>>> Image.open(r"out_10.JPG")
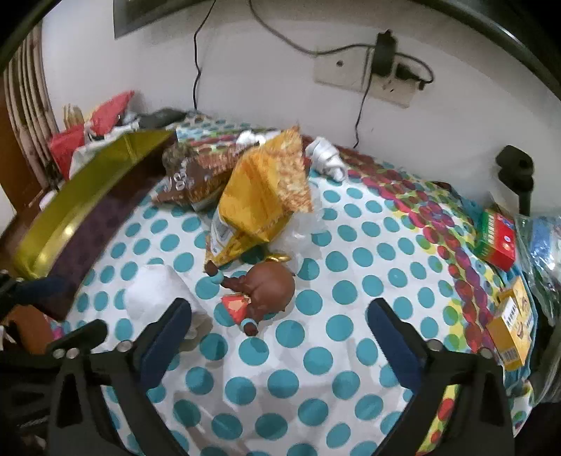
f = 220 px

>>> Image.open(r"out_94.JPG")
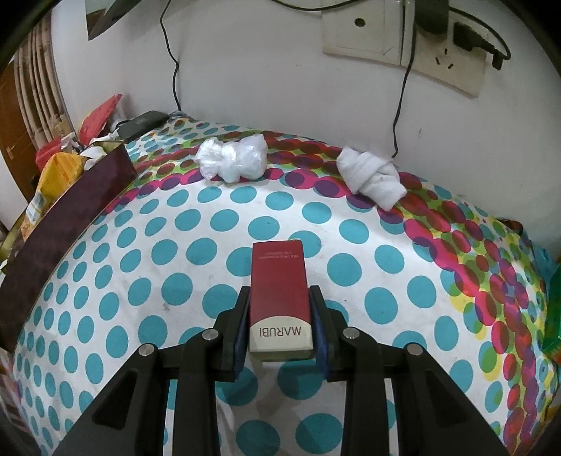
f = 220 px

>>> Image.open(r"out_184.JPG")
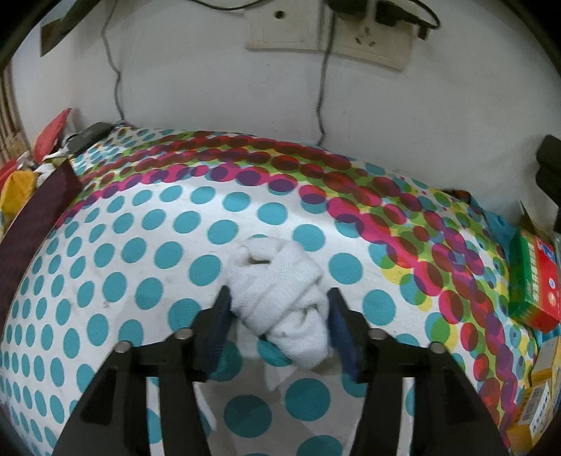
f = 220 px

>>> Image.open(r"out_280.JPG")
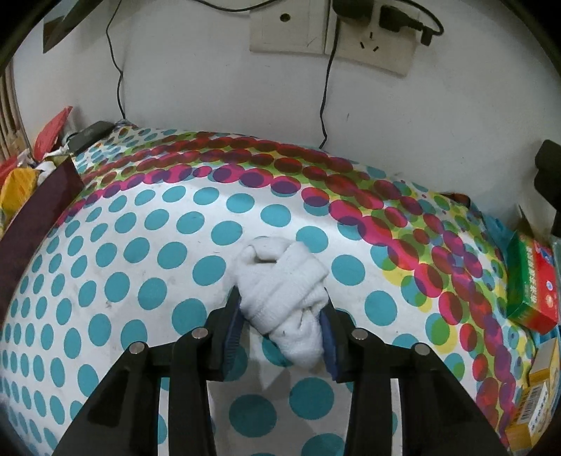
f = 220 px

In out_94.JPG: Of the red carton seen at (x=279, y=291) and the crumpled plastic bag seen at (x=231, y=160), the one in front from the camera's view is the red carton.
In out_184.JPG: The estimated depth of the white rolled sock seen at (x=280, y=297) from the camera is 3.6 inches.
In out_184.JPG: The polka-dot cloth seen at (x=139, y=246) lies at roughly 5.7 inches from the camera.
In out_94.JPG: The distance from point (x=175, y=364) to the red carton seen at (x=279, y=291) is 2.3 inches.
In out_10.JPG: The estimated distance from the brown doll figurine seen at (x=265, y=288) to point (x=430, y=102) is 14.4 inches.
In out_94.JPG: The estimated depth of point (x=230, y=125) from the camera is 12.1 inches.
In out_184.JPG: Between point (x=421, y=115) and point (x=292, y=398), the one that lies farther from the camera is point (x=421, y=115).
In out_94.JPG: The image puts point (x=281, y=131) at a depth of 10.8 inches.
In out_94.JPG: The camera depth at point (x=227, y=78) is 9.8 inches.
